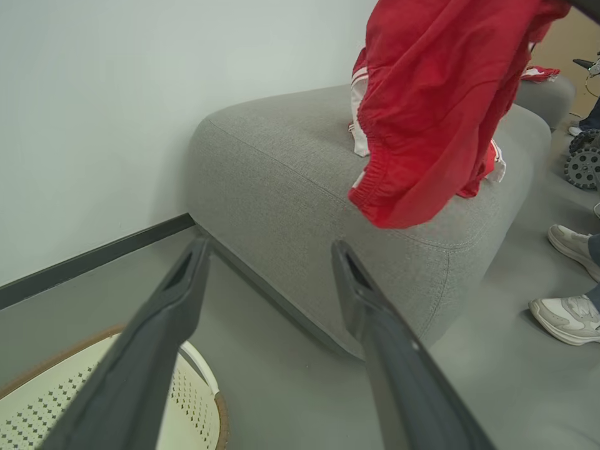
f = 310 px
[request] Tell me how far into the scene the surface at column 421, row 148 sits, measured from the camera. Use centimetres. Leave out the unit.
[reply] 29.2
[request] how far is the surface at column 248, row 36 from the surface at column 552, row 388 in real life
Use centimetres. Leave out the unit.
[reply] 99.7
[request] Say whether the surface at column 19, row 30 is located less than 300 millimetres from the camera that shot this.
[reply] no
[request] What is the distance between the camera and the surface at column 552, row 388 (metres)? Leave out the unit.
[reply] 0.676
